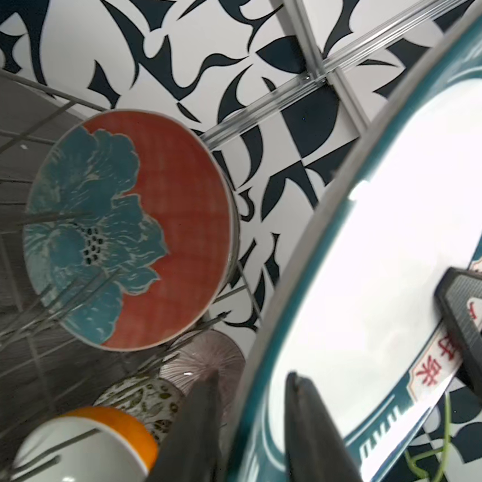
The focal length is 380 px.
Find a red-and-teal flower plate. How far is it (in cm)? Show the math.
Position in the image: (129, 231)
Edges: (28, 211), (232, 250)
Apparent size = sqrt((232 - 28)^2 + (250 - 211)^2) = 208 px
Actual size ≈ 21.2 cm
Distance = focal length * actual size / apparent size = 380 * 21.2 / 208 = 38.7 cm
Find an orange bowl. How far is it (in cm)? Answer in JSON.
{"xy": [75, 471], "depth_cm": 28.9}
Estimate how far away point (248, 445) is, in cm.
7.4
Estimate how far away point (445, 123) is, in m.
0.133
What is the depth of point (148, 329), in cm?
35.8
